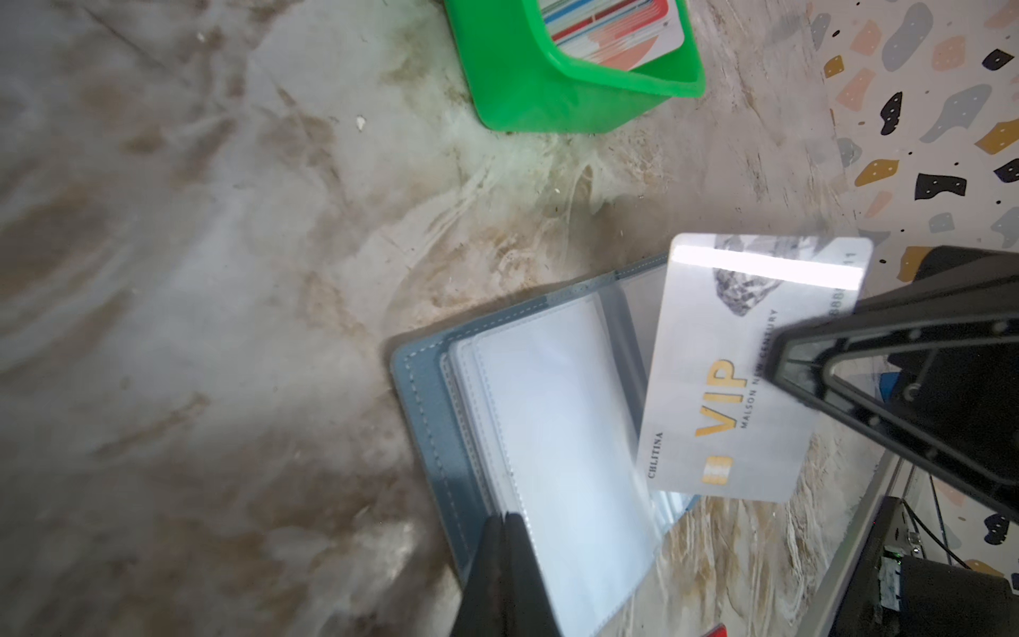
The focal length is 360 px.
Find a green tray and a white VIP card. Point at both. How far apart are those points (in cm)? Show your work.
Green tray: at (535, 91), depth: about 10.6 cm
White VIP card: at (727, 432), depth: about 11.8 cm
Difference across the image: about 11.7 cm
Depth difference = 11.8 - 10.6 = 1.2 cm
Distance = sqrt(difference across the image^2 + depth difference^2) = sqrt(11.7^2 + 1.2^2) = 11.8 cm
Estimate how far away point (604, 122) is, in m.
0.146
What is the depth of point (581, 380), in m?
0.121
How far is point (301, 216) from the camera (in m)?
0.089
